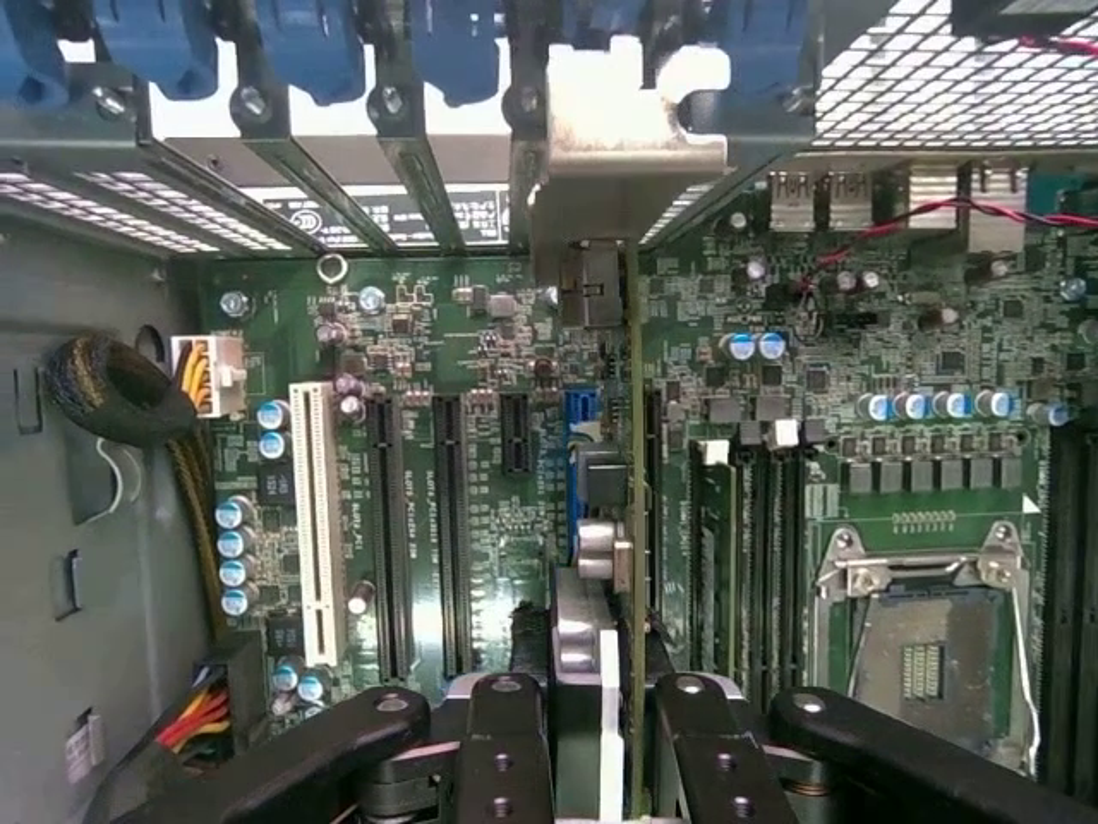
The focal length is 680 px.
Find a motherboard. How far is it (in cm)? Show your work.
Location: (851, 412)
Edges: (215, 437), (1047, 491)
Size in the image = √((1047 - 215)² + (491 - 437)²) = 834 px
Physical size ≈ 27.4 cm
Distance from the camera = focal length × physical size / size in the image = 680 × 27.4 / 834 = 22.3 cm
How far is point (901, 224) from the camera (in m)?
0.19
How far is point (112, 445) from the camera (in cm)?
16.4
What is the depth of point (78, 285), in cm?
15.8
